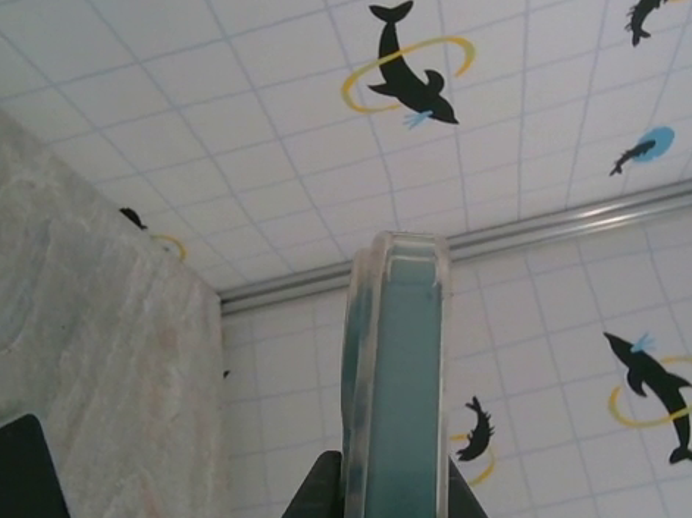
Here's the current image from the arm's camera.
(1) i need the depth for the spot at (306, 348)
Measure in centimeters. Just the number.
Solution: 84.7
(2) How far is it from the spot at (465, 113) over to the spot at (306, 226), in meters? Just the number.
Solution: 0.258
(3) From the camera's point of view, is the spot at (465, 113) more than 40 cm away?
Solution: Yes.
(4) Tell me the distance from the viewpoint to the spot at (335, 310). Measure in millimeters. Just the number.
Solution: 862
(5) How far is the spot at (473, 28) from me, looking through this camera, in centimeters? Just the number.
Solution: 50.6
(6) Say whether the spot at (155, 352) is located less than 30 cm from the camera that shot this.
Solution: No.
